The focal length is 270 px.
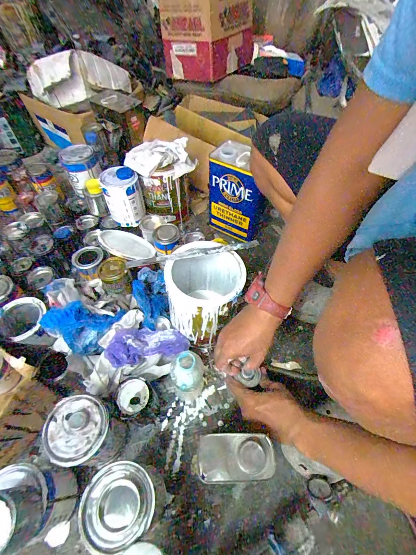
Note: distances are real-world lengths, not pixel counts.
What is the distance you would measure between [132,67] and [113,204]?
0.84m

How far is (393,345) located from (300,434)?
30.9 cm

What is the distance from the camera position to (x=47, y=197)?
0.78 m

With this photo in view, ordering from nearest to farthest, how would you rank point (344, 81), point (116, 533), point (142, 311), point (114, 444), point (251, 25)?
point (116, 533), point (114, 444), point (142, 311), point (344, 81), point (251, 25)

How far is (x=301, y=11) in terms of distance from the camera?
1.17m

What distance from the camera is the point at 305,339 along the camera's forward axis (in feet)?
2.19

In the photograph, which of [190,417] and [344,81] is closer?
[190,417]

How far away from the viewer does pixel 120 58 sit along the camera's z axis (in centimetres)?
107.8

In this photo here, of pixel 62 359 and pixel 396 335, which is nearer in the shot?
pixel 396 335

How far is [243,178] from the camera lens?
2.275ft

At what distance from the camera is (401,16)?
0.673ft

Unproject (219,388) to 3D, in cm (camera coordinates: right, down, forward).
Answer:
(2.6, 25.2, 60.2)

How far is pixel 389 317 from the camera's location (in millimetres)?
162

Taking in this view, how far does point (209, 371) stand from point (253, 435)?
0.768 ft

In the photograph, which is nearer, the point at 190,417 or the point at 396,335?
the point at 396,335

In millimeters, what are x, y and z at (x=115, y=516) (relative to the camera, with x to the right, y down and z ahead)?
(-131, 340, 378)

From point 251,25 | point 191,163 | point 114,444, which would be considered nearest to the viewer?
point 114,444

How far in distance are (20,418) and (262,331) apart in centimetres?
49.9

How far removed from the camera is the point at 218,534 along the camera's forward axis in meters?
0.45

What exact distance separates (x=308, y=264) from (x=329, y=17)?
45.10 inches

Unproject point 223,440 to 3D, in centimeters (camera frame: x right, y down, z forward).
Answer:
(2.2, 23.8, 39.0)

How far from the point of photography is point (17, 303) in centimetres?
57.8

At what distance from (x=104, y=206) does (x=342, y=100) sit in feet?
2.96
